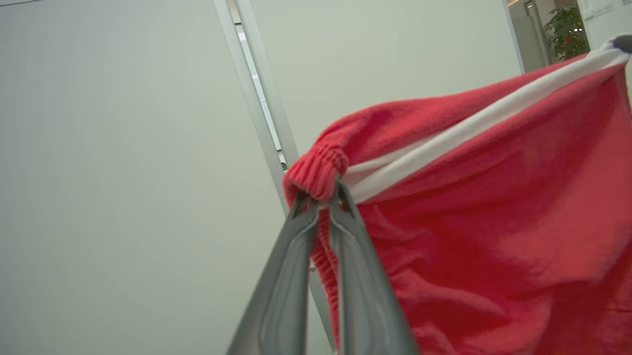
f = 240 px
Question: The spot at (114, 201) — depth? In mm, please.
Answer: ~509 mm

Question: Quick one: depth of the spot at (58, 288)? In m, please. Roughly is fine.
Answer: ~0.47 m

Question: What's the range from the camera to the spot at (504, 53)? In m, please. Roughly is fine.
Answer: ~0.80 m

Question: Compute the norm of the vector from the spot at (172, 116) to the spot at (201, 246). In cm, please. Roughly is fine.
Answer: ~31 cm

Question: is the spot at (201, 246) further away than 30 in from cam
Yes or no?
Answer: no

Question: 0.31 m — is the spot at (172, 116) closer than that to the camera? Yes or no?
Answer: no

